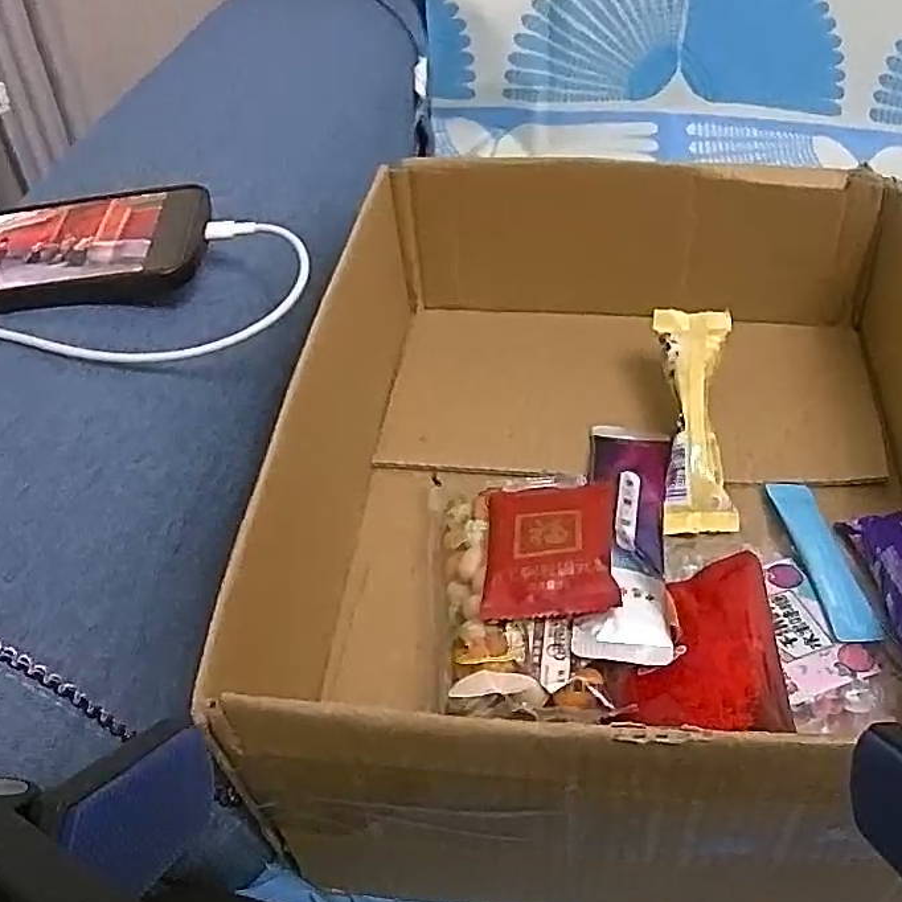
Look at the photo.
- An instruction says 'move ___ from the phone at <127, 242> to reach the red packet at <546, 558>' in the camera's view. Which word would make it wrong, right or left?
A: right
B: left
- B
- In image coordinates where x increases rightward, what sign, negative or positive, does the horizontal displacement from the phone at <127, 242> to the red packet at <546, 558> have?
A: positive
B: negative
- A
